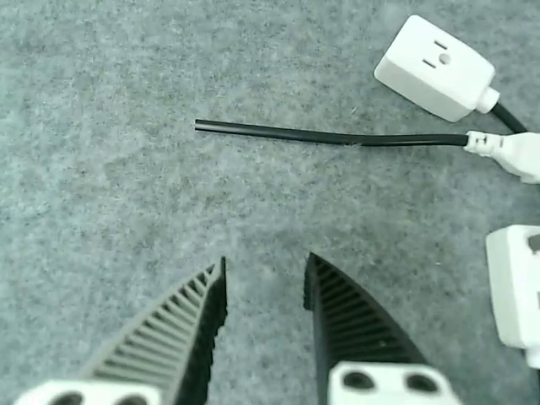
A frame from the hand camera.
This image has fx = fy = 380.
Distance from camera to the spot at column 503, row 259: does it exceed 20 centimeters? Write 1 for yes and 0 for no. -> 0
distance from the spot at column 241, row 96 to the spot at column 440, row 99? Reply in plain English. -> Straight-line distance, the spot at column 241, row 96 to the spot at column 440, row 99: 7.6 centimeters.
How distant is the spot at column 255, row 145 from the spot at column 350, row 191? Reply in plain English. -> The estimated distance from the spot at column 255, row 145 to the spot at column 350, row 191 is 4.1 centimeters.
